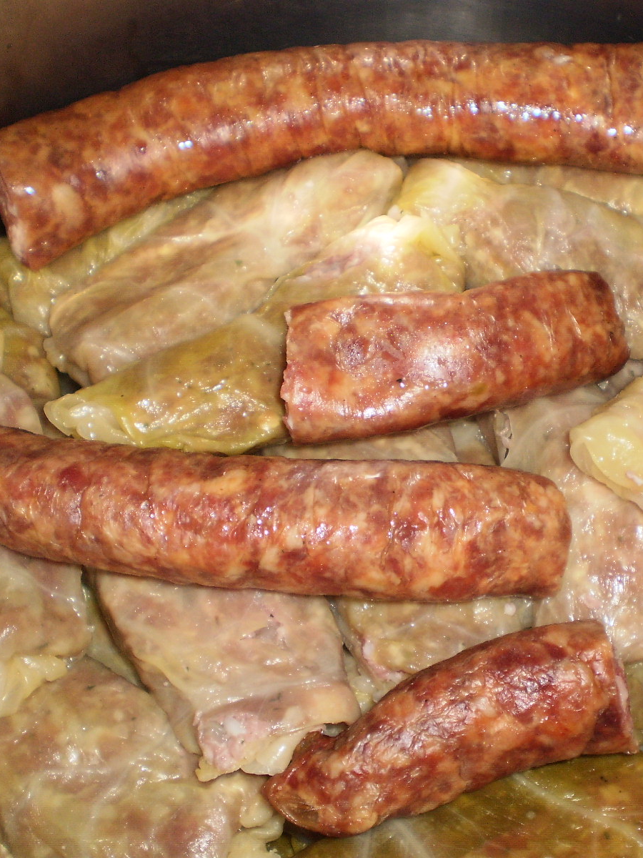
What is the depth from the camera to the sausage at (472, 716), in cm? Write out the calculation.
Edge pixels: (264, 788), (626, 683)
True size across the line of sight ≈ 8.6 cm
Size in the image = √((626 − 264)² + (788 − 683)²) = 377 px
Focal length ≈ 1190 px
Distance = focal length × true size / size in the image = 1190 × 8.6 / 377 = 27.1 cm
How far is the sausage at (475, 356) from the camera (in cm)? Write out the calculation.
Edge pixels: (279, 389), (625, 339)
True size across the line of sight ≈ 8.6 cm
Size in the image = √((625 − 279)² + (389 − 339)²) = 350 px
Distance = focal length × true size / size in the image = 1190 × 8.6 / 350 = 29.2 cm
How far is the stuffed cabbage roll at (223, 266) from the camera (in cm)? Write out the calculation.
Edge pixels: (57, 367), (377, 153)
True size across the line of sight ≈ 10.4 cm
Size in the image = √((377 − 57)² + (367 − 153)²) = 385 px
Distance = focal length × true size / size in the image = 1190 × 10.4 / 385 = 32.1 cm
